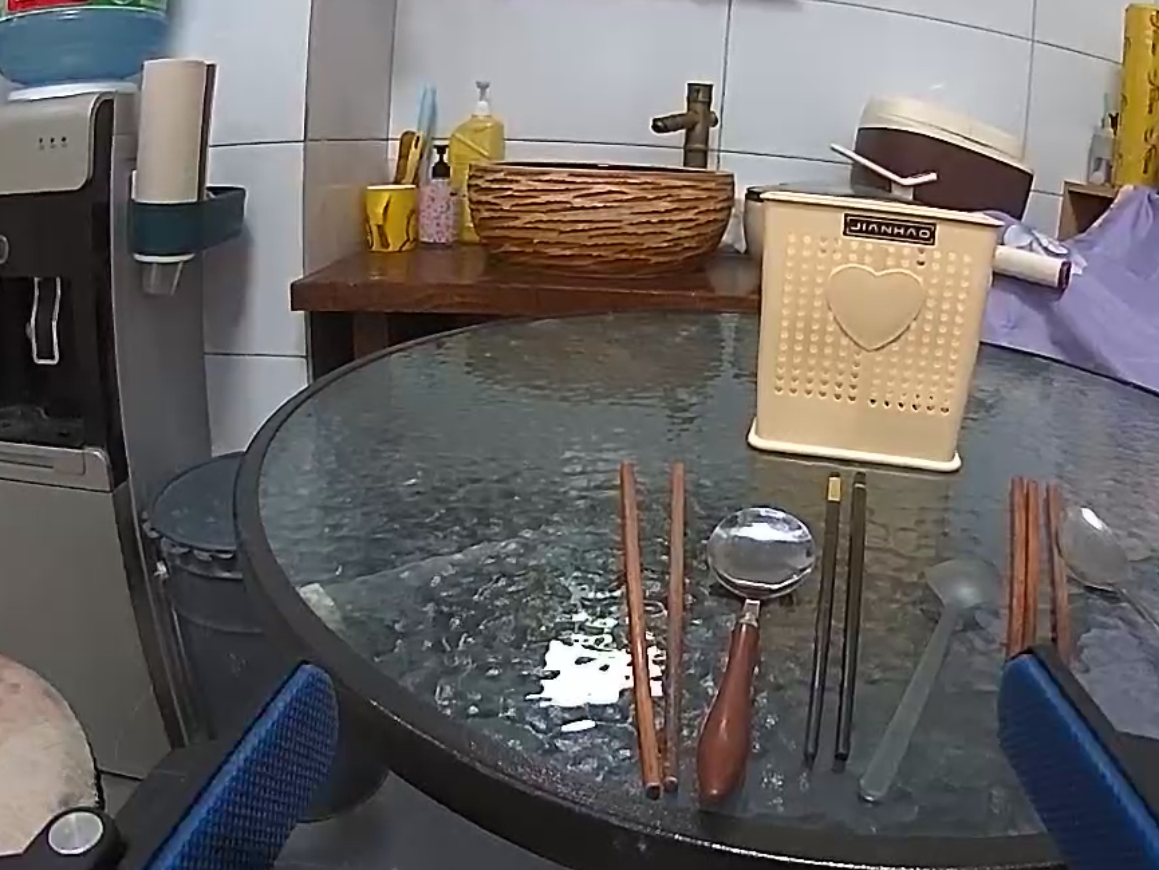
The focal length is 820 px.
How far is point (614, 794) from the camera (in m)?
0.224
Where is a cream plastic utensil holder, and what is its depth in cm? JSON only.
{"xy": [870, 288], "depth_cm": 46.5}
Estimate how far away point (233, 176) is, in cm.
98.7
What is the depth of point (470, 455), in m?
0.476
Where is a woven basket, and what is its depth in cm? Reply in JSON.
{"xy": [541, 216], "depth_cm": 102.8}
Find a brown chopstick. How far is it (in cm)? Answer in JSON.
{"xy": [631, 524], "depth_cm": 39.6}
